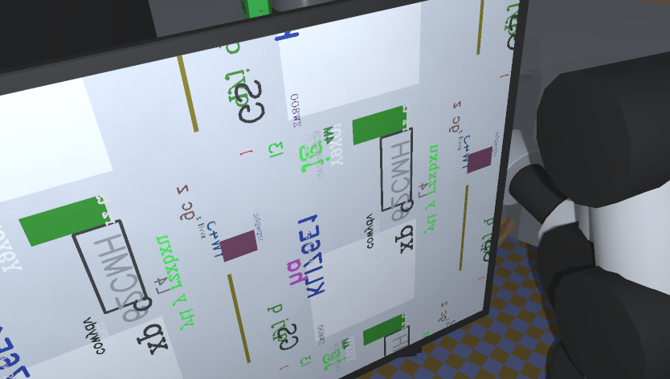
1. In this photo, does the surface at column 399, row 62 lie less than 50 cm from the point the shot was taken from?
1: No
2: Yes
2
2. Can you see whether the surface at column 531, row 144 or the surface at column 439, row 248 is farther from the camera?
1: the surface at column 439, row 248
2: the surface at column 531, row 144
2
3. Tell which is farther away: the surface at column 167, row 365 or the surface at column 22, row 75.
1: the surface at column 167, row 365
2: the surface at column 22, row 75
1
4. how far away is the surface at column 439, row 248 from the surface at column 386, row 348
1: 6.6 cm
2: 10.3 cm
2
5. What's the distance to the surface at column 386, row 348 from the camera position?
1: 11.6 cm
2: 23.6 cm
3: 48.2 cm
3
6. How long would a straight line from the surface at column 531, row 144 to the surface at column 22, row 75 be?
1: 24.0 cm
2: 51.0 cm
2
7. The surface at column 399, row 62 and the surface at column 167, row 365: distance?
1: 13.6 cm
2: 46.5 cm
3: 25.1 cm
3
8. What's the depth to the surface at column 416, row 91?
1: 4.3 cm
2: 17.8 cm
3: 36.1 cm
4: 8.8 cm
3
